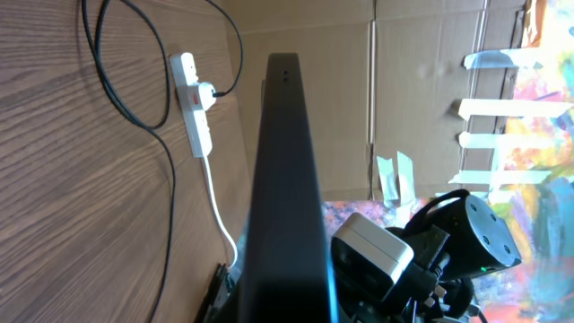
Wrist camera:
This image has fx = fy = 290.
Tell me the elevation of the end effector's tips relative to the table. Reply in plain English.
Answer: The drop is 25.4 centimetres.
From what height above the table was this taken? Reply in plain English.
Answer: It's 26.8 centimetres up.
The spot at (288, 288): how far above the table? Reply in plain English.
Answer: It's 26.0 centimetres up.
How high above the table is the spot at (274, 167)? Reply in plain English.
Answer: It's 25.5 centimetres up.
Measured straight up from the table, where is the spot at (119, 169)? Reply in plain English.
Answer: Its height is 0.0 centimetres.
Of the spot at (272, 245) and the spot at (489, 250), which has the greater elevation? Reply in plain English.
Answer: The spot at (489, 250) is higher.
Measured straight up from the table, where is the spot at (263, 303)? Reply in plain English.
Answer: Its height is 25.6 centimetres.
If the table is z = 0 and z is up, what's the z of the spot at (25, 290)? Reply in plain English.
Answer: It's 0.0 centimetres up.
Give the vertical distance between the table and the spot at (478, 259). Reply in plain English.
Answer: It's 37.8 centimetres up.
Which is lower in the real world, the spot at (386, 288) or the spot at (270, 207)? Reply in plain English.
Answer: The spot at (270, 207) is lower.
